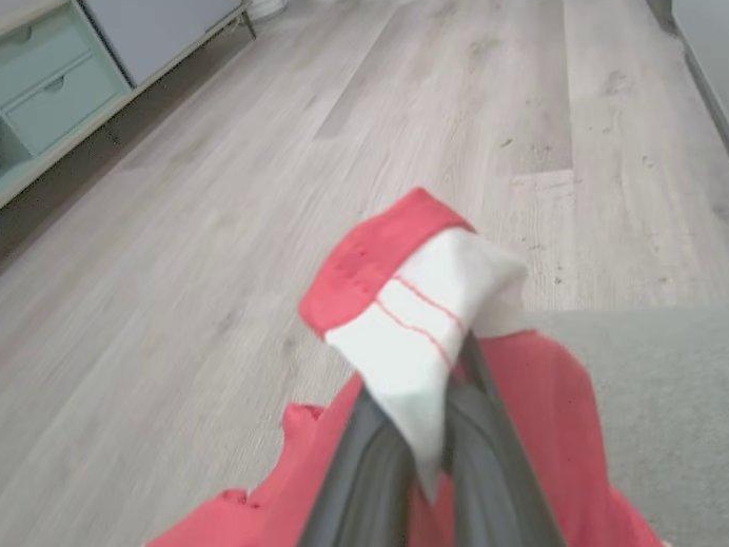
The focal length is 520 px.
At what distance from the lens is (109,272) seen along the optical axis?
52.64 inches

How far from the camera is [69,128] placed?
1704mm

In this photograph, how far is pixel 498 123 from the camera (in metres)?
1.27

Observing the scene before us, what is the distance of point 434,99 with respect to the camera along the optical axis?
1.49 metres

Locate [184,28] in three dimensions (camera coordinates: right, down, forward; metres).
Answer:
(-0.725, -0.996, 2.161)

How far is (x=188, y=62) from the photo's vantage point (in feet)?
8.77

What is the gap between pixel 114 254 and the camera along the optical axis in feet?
4.58

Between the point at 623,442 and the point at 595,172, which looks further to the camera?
the point at 595,172

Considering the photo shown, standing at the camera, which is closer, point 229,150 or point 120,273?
point 120,273

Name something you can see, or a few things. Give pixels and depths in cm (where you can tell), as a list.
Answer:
- garment (382,264)
- pale wooden floor (382,83): 169.3 cm

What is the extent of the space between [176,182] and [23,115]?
462 mm

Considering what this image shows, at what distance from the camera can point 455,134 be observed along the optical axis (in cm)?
129.8

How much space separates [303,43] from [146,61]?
679 mm

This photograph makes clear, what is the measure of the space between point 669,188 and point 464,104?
0.66 meters

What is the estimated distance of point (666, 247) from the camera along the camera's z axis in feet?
2.65

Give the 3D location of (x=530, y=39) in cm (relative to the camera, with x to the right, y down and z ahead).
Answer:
(53.6, -76.0, 160.5)

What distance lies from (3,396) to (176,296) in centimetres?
38.4
